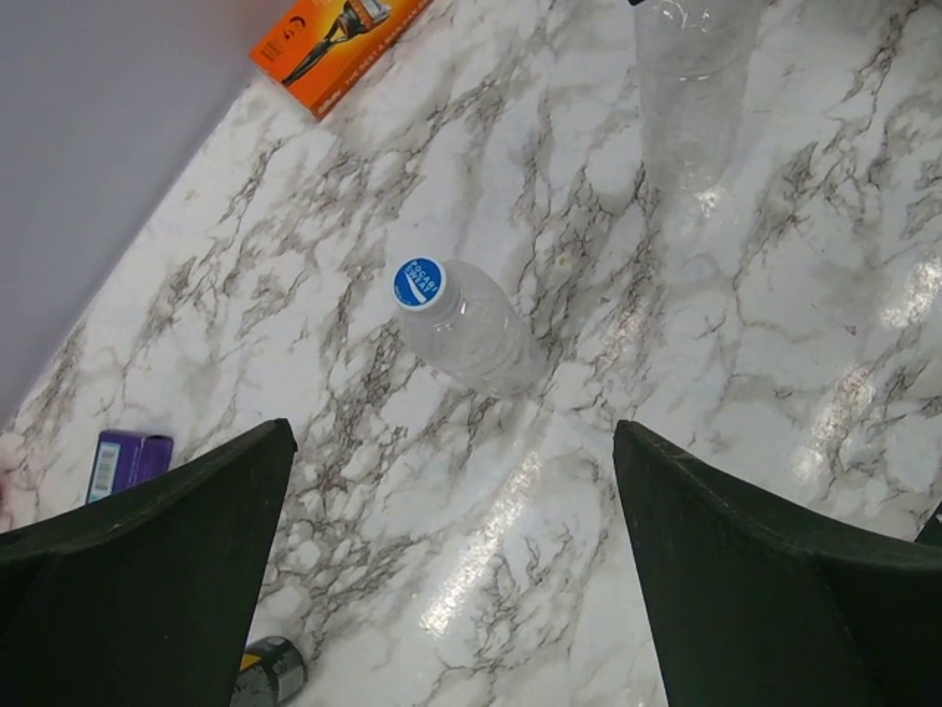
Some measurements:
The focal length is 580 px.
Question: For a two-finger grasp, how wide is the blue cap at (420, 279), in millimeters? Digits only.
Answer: 26

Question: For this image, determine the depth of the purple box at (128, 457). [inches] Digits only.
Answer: 20

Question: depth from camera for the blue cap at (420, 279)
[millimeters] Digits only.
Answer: 279

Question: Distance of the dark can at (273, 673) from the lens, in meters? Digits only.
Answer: 0.43

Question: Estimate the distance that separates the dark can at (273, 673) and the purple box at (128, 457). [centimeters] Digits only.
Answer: 22

